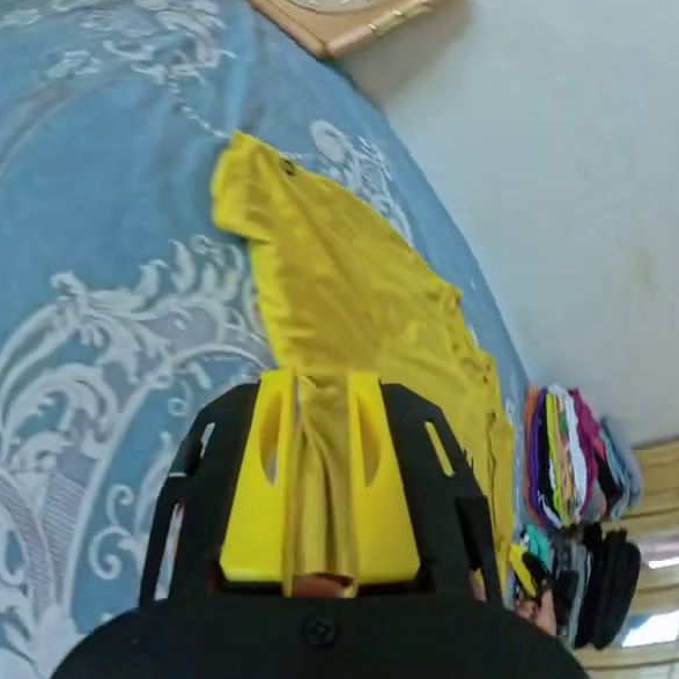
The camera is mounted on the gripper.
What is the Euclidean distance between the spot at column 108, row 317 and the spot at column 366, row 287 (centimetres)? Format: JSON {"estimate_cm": 33.7}
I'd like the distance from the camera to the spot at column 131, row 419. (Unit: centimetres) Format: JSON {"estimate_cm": 18.9}
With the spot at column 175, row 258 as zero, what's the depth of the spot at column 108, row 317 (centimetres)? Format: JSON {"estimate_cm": -5.7}
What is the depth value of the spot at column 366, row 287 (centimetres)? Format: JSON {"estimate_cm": 46.1}
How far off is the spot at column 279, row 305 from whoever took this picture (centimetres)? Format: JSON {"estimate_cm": 31.9}
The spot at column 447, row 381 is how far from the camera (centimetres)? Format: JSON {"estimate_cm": 60.9}
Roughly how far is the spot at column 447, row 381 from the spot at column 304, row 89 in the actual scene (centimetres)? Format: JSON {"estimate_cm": 63.4}
